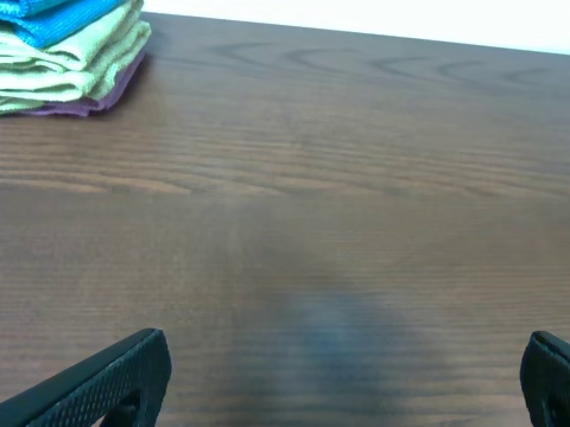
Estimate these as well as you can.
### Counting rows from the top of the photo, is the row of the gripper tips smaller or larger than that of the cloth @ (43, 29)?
larger

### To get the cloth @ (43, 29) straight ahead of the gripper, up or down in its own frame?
up

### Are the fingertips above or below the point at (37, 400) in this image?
above

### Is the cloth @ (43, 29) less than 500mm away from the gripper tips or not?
yes

